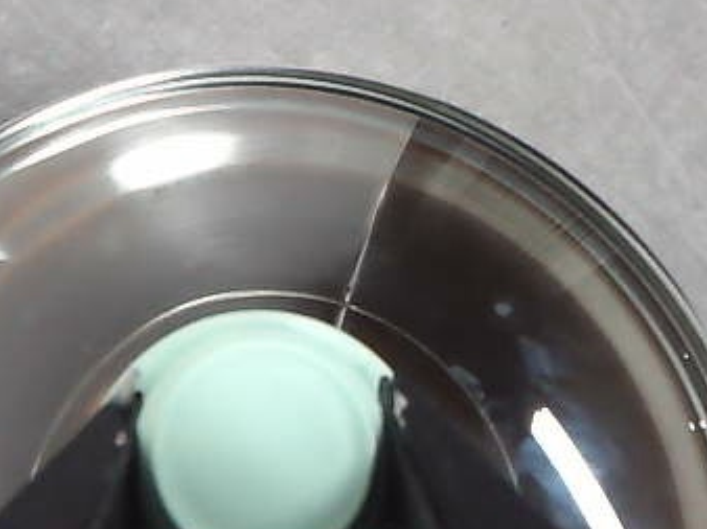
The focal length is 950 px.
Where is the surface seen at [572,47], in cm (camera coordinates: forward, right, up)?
(38.3, 8.7, 8.7)

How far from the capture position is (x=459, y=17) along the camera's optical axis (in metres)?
0.383

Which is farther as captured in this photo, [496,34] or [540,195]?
[496,34]

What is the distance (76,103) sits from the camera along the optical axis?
6.90 inches

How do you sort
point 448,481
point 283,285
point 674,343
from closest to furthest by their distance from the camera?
point 448,481 → point 674,343 → point 283,285

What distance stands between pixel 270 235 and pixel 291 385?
0.279 feet

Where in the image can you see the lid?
[208,289]

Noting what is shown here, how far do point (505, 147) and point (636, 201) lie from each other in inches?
7.40

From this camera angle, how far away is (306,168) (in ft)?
0.618

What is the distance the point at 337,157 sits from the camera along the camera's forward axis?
0.188 metres

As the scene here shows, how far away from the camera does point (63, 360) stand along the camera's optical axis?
193 millimetres

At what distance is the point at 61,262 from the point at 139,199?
19 mm

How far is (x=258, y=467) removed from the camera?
0.108 metres

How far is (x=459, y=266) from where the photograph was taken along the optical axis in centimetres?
19.0

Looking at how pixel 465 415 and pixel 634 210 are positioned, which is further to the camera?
pixel 634 210

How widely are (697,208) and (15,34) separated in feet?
0.869

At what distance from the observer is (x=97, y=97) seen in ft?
0.578

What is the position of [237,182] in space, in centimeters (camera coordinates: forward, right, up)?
(18.8, -2.3, 1.6)
